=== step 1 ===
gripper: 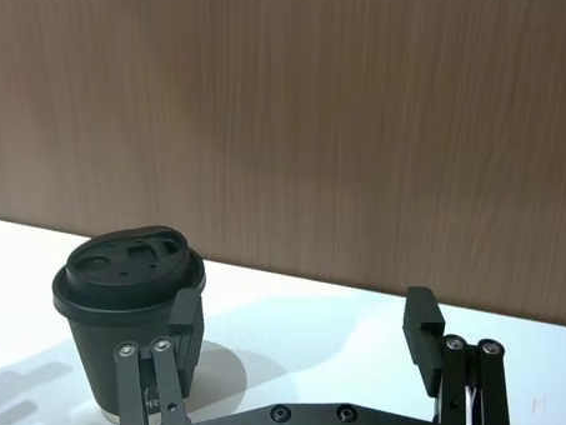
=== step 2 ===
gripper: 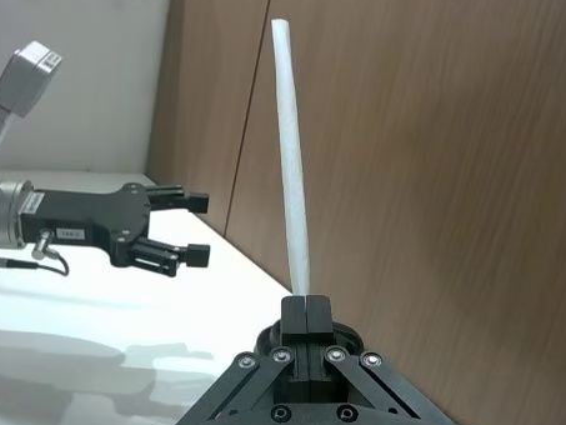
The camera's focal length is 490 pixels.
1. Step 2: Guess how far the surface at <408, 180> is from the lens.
About 52.7 cm
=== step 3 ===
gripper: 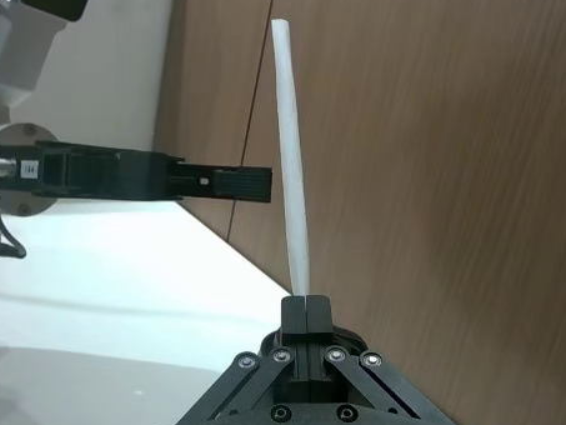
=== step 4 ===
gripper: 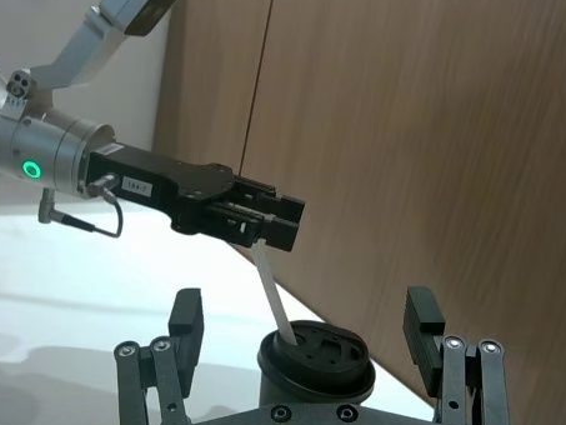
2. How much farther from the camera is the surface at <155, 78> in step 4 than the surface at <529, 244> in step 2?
59.7 cm
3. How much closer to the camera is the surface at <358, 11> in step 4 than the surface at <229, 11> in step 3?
23.1 cm
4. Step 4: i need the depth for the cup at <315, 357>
About 36.2 cm
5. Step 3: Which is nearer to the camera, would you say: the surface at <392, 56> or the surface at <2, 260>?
The surface at <392, 56>
